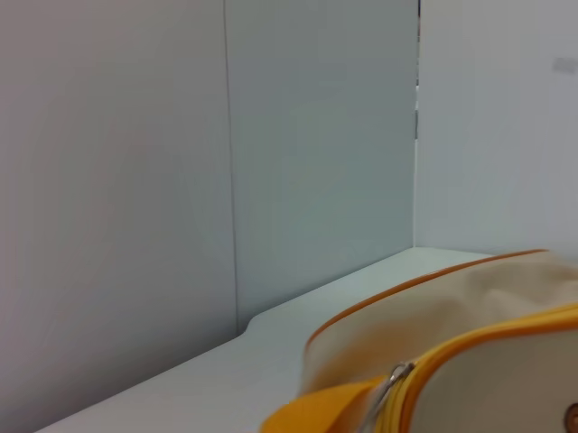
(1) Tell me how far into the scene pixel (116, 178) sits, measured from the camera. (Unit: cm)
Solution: It's 44.4cm away.
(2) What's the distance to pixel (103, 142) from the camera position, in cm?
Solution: Its depth is about 43.2cm.
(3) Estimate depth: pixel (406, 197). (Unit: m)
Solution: 0.855m, roughly.
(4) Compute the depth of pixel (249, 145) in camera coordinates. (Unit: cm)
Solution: 56.6cm.
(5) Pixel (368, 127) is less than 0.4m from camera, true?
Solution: No
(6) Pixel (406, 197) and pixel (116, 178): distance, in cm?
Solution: Straight line: 52.5cm.
